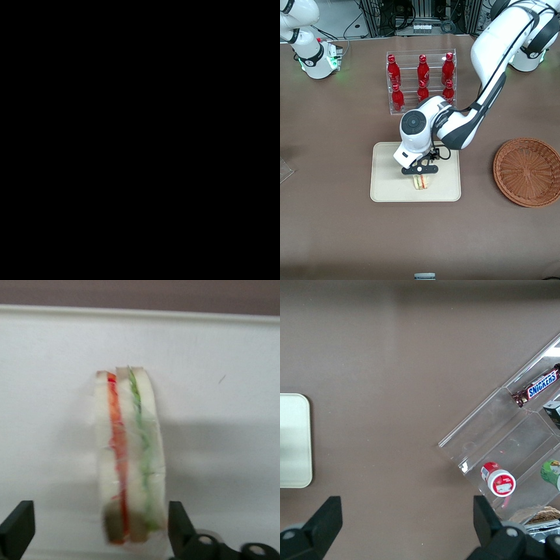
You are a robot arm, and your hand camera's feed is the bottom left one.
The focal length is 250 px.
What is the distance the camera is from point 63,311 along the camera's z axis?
23.6cm

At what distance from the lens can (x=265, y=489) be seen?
270 mm

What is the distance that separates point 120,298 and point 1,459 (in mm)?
200

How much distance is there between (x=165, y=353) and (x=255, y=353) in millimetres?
86

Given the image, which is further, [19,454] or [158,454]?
[19,454]

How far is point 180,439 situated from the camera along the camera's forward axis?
0.258 metres

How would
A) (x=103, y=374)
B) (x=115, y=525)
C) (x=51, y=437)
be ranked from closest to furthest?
(x=115, y=525), (x=103, y=374), (x=51, y=437)

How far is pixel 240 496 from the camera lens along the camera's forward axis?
0.883ft

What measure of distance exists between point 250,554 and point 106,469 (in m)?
0.083

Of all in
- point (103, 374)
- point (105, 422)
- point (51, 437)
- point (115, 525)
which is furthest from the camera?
point (51, 437)

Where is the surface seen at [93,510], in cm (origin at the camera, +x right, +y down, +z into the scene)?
(-5.0, 9.6, 26.3)

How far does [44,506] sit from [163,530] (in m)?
0.168

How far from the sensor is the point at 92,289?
0.777 ft

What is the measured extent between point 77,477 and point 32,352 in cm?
13.2

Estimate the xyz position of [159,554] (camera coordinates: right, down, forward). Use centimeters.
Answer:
(2.1, 14.7, 27.3)

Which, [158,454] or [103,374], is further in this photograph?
[103,374]

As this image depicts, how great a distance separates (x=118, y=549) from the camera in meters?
0.270

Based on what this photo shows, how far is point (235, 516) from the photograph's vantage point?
0.272 meters

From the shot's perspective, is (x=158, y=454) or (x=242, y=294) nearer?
(x=158, y=454)

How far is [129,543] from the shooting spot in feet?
0.452

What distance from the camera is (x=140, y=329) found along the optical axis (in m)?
0.244

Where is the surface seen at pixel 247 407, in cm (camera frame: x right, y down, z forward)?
(10.6, -1.2, 25.8)

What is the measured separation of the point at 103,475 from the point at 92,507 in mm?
133
